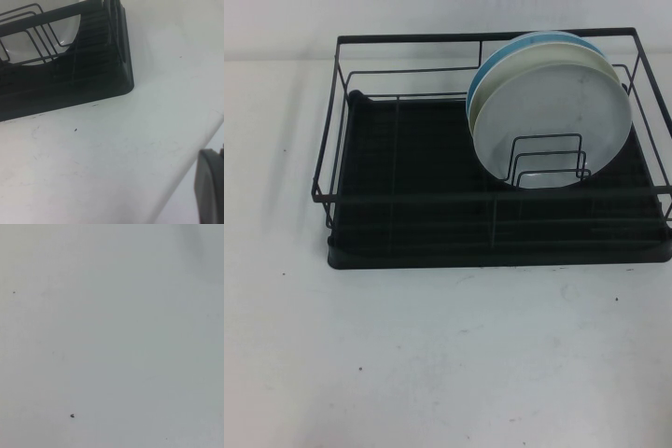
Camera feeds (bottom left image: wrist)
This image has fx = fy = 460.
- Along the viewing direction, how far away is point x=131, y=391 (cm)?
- 25.8 cm.
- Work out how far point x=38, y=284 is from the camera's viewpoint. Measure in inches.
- 14.3 in.
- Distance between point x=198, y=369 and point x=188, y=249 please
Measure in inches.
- 5.6 in.
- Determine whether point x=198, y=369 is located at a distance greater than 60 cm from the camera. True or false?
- False.
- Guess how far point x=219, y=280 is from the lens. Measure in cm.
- 33.3 cm.
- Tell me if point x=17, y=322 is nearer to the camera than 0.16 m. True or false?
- False.
